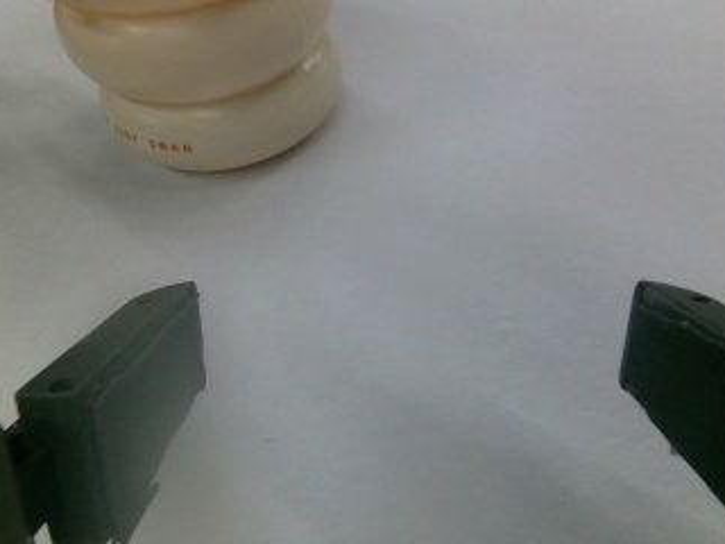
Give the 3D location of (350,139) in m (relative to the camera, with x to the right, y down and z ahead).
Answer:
(-0.005, -0.056, 0.209)

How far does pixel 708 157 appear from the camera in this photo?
0.184 metres

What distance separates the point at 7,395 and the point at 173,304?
0.336ft

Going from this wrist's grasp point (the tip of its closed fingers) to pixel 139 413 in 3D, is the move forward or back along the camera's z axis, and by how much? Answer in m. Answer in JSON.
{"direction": "back", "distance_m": 0.040}

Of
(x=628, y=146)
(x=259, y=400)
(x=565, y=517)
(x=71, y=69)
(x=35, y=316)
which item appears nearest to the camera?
(x=565, y=517)

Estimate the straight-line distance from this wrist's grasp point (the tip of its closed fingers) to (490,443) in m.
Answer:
0.048

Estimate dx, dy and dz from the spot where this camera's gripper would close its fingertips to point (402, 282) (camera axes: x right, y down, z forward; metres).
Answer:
(0.003, -0.003, 0.050)

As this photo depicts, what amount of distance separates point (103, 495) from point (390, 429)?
0.270ft

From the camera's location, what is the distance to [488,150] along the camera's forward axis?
19.7cm

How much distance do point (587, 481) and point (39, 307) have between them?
0.179 metres

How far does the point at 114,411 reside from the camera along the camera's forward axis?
0.066 meters

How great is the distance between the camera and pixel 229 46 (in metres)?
0.160

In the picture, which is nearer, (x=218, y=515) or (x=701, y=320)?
(x=701, y=320)

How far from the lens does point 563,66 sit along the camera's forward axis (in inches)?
8.94

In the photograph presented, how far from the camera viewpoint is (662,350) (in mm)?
77

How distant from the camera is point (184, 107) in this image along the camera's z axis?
0.572 feet

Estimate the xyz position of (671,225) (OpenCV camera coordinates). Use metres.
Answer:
(0.106, -0.016, 0.166)

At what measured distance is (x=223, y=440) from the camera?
13.6 cm

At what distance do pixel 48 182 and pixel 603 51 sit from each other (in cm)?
25.9

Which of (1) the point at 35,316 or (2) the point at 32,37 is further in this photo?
(2) the point at 32,37

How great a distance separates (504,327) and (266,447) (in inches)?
3.03

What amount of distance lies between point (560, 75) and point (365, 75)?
0.296 ft

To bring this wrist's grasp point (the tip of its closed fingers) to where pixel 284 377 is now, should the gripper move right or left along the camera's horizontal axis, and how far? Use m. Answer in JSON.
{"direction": "left", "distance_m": 0.033}

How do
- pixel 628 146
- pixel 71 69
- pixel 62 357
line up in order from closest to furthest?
1. pixel 62 357
2. pixel 628 146
3. pixel 71 69

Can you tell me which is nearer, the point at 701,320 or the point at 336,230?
the point at 701,320

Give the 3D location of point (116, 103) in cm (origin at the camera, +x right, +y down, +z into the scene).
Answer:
(-9.1, -6.3, 18.3)

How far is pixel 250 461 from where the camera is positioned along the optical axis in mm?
132
